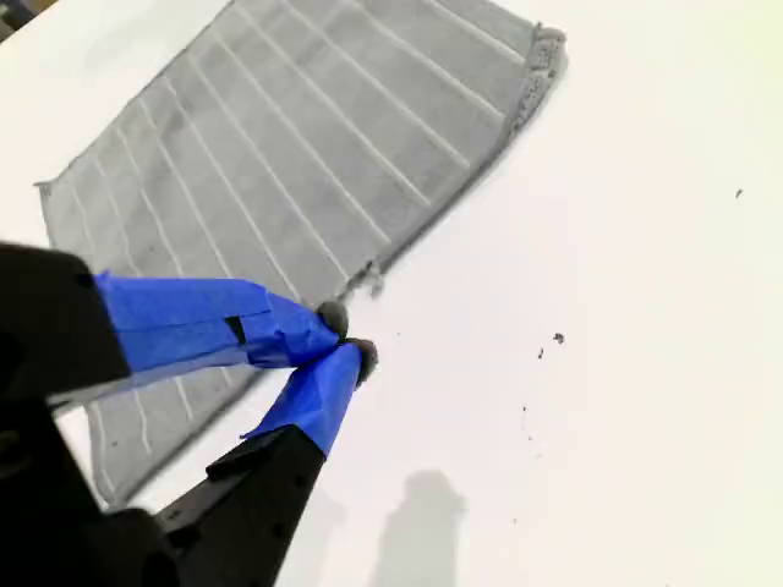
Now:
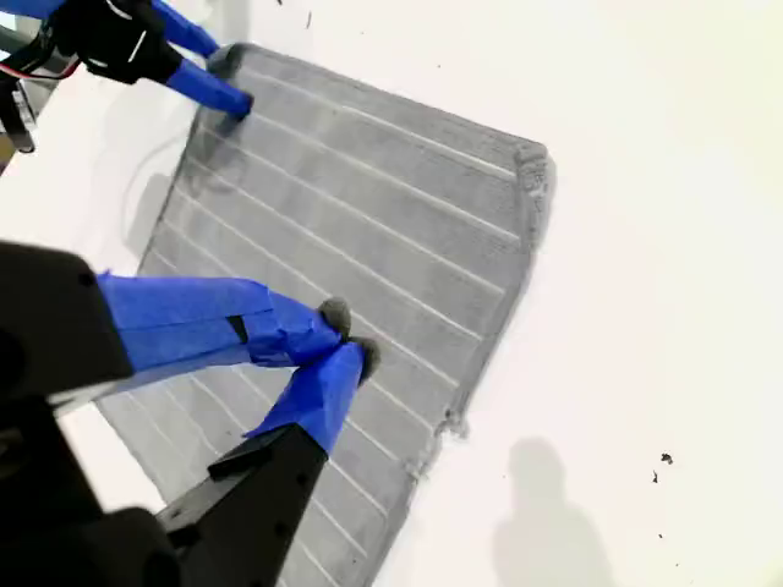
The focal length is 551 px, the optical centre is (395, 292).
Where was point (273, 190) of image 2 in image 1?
[295, 40]
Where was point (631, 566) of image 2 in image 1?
[486, 440]
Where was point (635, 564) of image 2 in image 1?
[490, 438]
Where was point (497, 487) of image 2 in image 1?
[387, 342]
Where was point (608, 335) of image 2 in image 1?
[554, 219]
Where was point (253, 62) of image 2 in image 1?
out of view
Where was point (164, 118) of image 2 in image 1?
out of view
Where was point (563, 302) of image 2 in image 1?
[523, 182]
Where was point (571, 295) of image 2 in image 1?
[534, 177]
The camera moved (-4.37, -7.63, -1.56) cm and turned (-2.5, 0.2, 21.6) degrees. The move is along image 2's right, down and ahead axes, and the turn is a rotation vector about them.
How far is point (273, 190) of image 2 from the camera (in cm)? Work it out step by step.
Same point in image 1: (295, 40)
Lens distortion: small
Corrected for the turn = (295, 40) rotated by (2.5, -0.2, -21.6) degrees = (199, 67)
Shift in y = 67 − 190 = -123 px
Pixels from centre = 67 − 292 = -225 px
Depth = (focal length × move down − pixels from centre × move ahead) / shift = (551 × (-7.63) − (-225) × (-1.56)) / (-123) = (-4204.13 − 351) / (-123) = -4555.13 / (-123) = 37.0 cm
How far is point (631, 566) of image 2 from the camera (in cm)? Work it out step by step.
Same point in image 1: (486, 440)
Lens distortion: small
Corrected for the turn = (486, 440) rotated by (2.5, -0.2, -21.6) degrees = (526, 372)
Shift in y = 372 − 566 = -194 px
Pixels from centre = 372 − 292 = 80 px
Depth = (focal length × move down − pixels from centre × move ahead) / shift = (551 × (-7.63) − 80 × (-1.56)) / (-194) = (-4204.13 − (-124.8)) / (-194) = -4079.33 / (-194) = 21.0 cm
